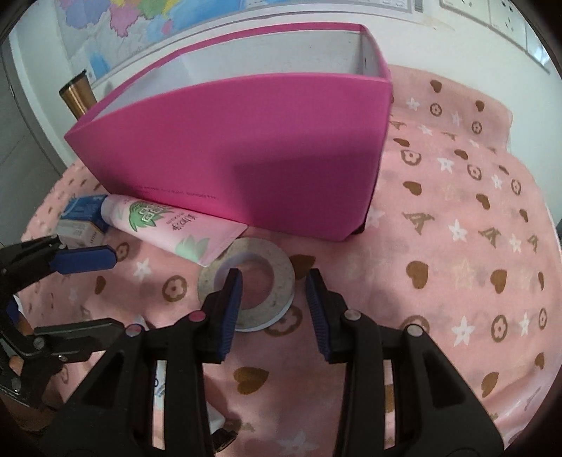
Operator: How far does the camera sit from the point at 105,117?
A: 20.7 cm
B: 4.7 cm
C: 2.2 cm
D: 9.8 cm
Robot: D
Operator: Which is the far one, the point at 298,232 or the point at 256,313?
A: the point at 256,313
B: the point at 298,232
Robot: B
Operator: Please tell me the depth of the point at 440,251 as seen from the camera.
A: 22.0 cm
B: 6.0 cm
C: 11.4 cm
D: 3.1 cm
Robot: C
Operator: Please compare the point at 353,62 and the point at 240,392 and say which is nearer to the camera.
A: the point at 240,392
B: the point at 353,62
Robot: A
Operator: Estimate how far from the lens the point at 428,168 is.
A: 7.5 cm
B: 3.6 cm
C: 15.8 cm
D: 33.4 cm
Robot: C
